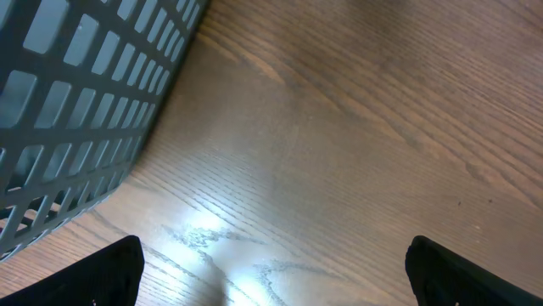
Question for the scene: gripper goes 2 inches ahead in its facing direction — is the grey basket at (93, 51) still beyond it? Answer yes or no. yes
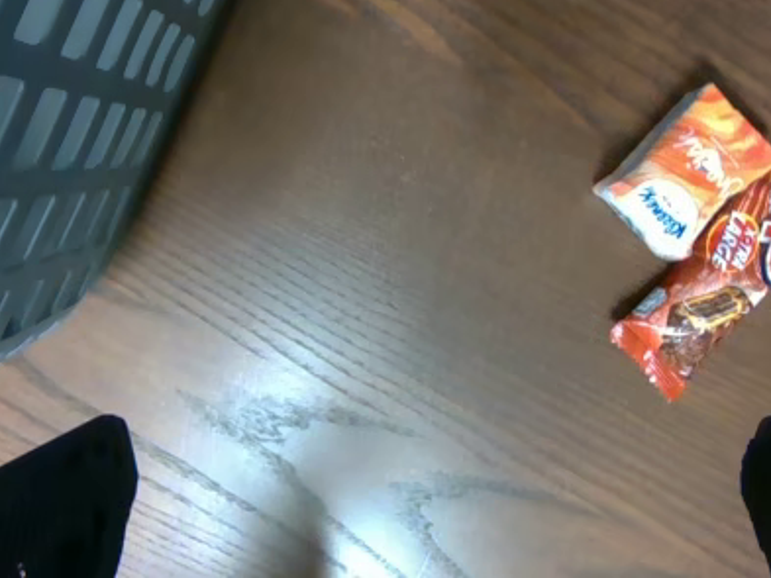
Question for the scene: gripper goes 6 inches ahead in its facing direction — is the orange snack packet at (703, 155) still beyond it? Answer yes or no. yes
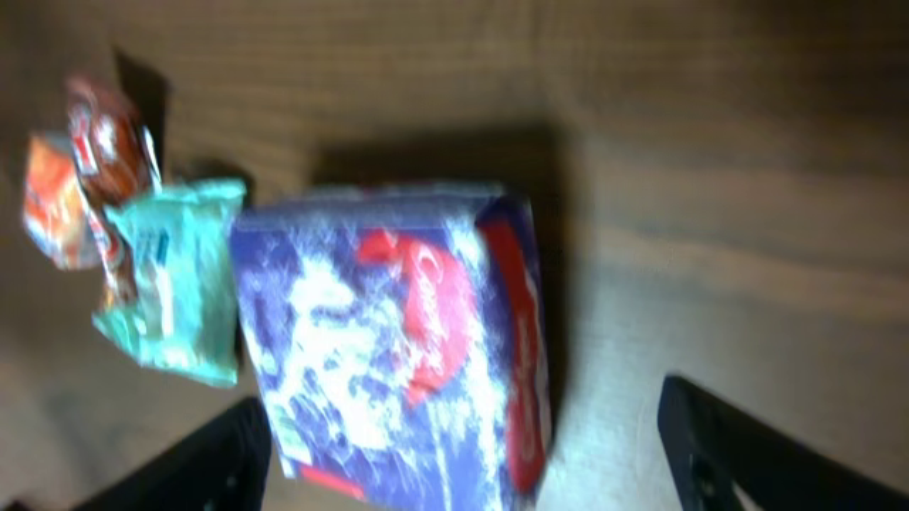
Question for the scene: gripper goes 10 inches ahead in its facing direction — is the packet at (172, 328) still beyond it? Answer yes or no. no
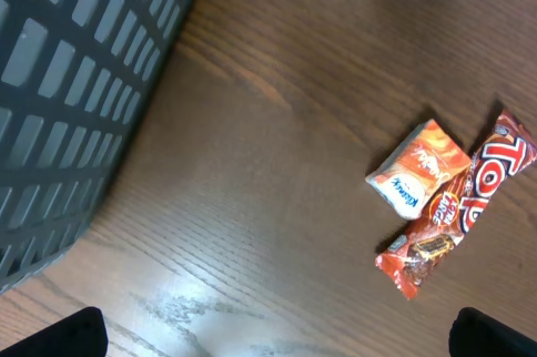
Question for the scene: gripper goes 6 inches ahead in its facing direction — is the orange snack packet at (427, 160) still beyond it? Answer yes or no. yes
